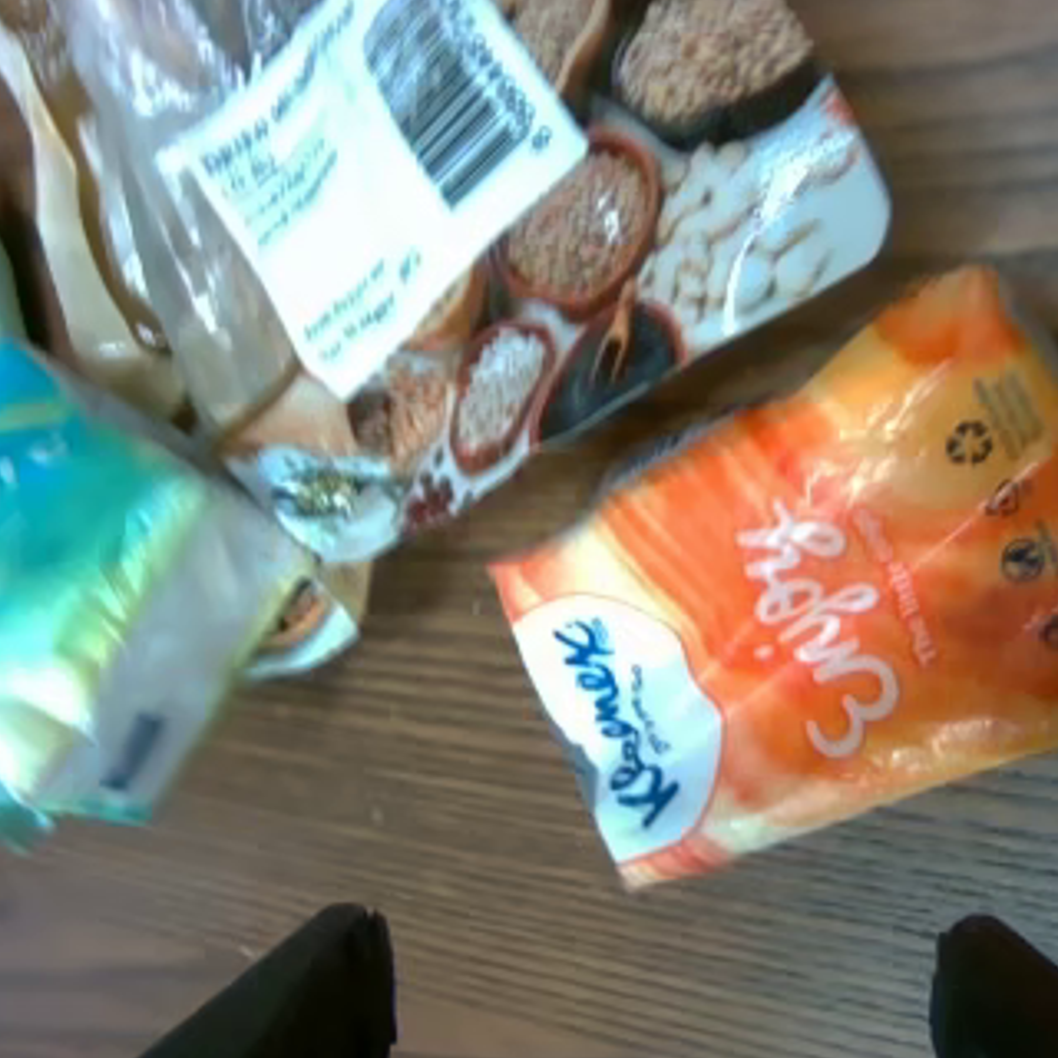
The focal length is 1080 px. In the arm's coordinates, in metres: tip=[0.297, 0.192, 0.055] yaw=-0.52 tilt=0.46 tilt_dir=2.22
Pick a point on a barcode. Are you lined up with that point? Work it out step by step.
Barcode: pixel (464, 130)
Going straight down, the gripper lands at: (798, 796)
Error right in the image ≈ -0.038 m
Error up in the image ≈ 0.074 m
Image right, in the arm's axes = (cos(yaw), sin(yaw)) = (cos(-0.52), sin(-0.52)) = (0.868, -0.497)
Image up, in the arm's axes = (-sin(yaw), cos(yaw)) = (0.497, 0.868)
Move = error right × image right + error up × image up = -0.038 × (0.868, -0.497) + 0.074 × (0.497, 0.868) = (0.004, 0.083) m
Goal = tip + move = (0.297, 0.192) + (0.004, 0.083) = (0.301, 0.275) m
Length of the move = √(0.004² + 0.083²) = 0.083 m
Lined up (within 0.02 m)? 0.083 ≥ 0.02, so no
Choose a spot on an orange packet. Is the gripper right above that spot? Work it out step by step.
Orange packet: pixel (854, 610)
Going straight down, the gripper lands at: (798, 796)
Error right in the image ≈ 0.006 m
Error up in the image ≈ 0.024 m
Image right, in the arm's axes = (cos(yaw), sin(yaw)) = (cos(-0.52), sin(-0.52)) = (0.868, -0.497)
Image up, in the arm's axes = (-sin(yaw), cos(yaw)) = (0.497, 0.868)
Move = error right × image right + error up × image up = 0.006 × (0.868, -0.497) + 0.024 × (0.497, 0.868) = (0.017, 0.018) m
Goal = tip + move = (0.297, 0.192) + (0.017, 0.018) = (0.314, 0.210) m
Length of the move = √(0.017² + 0.018²) = 0.025 m
Lined up (within 0.02 m)? 0.025 ≥ 0.02, so no
